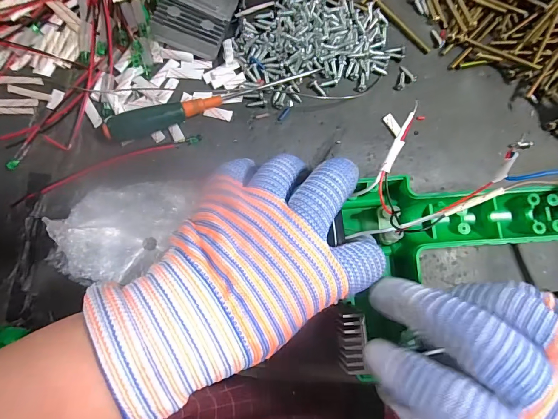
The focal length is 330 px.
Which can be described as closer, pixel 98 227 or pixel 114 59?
pixel 98 227

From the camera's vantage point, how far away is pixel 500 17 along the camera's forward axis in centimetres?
27.1

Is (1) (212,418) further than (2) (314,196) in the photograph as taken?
Yes

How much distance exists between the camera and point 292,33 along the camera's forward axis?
24.0 centimetres

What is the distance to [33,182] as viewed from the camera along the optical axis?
0.677ft

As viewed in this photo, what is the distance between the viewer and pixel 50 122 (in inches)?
8.23

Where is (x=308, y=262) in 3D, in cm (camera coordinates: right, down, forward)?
(1.3, 2.4, 15.5)

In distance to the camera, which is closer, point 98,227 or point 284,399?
point 98,227

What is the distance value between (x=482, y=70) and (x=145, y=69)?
0.819 ft

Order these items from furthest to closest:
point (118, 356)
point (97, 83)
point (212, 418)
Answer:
point (212, 418), point (97, 83), point (118, 356)

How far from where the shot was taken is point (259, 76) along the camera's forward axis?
23.4 centimetres

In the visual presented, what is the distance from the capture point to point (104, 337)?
0.125m

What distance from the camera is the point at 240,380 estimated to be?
0.296 metres

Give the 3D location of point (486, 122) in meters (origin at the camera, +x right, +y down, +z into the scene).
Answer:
(0.155, -0.066, 0.266)

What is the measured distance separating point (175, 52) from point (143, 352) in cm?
18.9

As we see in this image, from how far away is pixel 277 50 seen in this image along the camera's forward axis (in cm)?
23.7

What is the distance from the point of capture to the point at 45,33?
0.212 meters

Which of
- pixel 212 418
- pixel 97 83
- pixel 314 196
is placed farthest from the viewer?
pixel 212 418

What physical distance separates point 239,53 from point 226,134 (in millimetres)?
58

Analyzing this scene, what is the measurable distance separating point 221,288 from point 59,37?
0.677 ft

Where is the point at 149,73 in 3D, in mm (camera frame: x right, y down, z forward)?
(-89, -92, 221)

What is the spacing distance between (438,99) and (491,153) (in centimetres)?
5.6

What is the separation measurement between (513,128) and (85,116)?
309 mm
